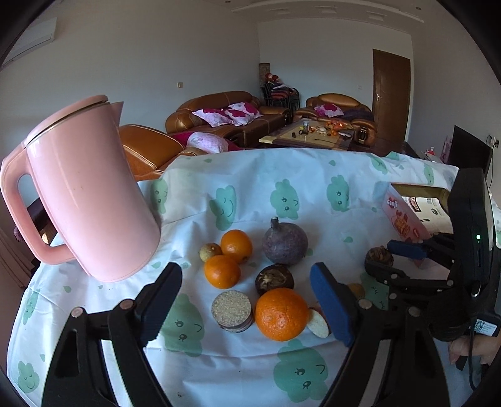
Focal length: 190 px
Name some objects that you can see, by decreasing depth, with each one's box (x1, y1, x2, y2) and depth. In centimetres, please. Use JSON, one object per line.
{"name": "brown leather sofa", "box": [293, 93, 377, 146], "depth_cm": 294.9}
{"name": "pink and white pillow", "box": [314, 103, 344, 118], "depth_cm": 287.7}
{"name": "brown leather sofa", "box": [165, 91, 291, 147], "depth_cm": 280.6}
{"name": "pink and white pillow", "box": [227, 102, 263, 119], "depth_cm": 273.8}
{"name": "pink and white pillow", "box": [224, 109, 254, 126], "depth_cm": 239.9}
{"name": "pink and white pillow", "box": [192, 109, 233, 128], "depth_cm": 210.6}
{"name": "wooden coffee table", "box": [259, 121, 352, 151], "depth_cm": 168.5}
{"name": "pink and white pillow", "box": [187, 132, 229, 154], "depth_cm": 121.7}
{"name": "brown leather sofa", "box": [119, 124, 206, 181], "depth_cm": 92.3}
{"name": "orange fruit", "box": [220, 229, 253, 264], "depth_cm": 21.0}
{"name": "small brown potato", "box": [199, 243, 223, 263], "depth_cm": 20.9}
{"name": "purple round vegetable", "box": [263, 217, 308, 265], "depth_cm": 18.8}
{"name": "orange fruit", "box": [204, 255, 241, 289], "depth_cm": 17.8}
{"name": "dark dried mushroom", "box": [255, 264, 294, 296], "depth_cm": 17.7}
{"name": "small brown potato", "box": [348, 283, 365, 300], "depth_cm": 15.1}
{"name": "white cut vegetable piece", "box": [307, 307, 331, 338], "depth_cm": 13.7}
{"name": "orange fruit", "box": [255, 288, 309, 341], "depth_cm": 13.0}

